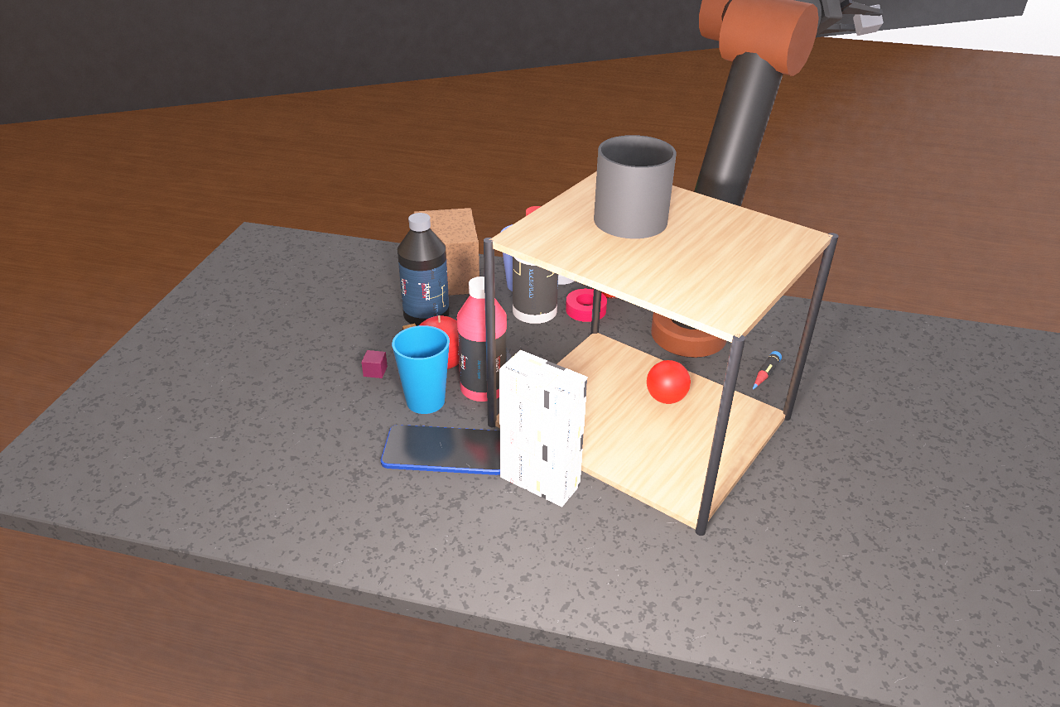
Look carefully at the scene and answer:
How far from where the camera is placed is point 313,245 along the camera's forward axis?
1450mm

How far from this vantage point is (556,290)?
1.263 meters

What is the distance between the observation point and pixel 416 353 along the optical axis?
3.663 ft

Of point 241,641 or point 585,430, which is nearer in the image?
point 585,430

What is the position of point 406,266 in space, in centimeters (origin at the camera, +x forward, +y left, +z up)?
(121.1, 17.5, 12.2)

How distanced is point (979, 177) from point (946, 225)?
51.9 cm

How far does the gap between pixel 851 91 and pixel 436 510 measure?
4135mm

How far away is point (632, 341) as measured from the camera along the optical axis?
124.3cm

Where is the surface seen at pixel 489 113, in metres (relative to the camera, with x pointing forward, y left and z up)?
(4.106, 0.193, 1.155)

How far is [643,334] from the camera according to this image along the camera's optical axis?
1258 mm

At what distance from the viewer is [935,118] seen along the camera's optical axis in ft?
13.508

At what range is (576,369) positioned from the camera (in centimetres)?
117.6

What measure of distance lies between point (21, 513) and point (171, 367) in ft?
0.915

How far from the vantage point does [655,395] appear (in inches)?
43.25

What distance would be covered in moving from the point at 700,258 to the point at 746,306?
3.75 inches

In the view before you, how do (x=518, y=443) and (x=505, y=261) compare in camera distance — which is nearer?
(x=518, y=443)
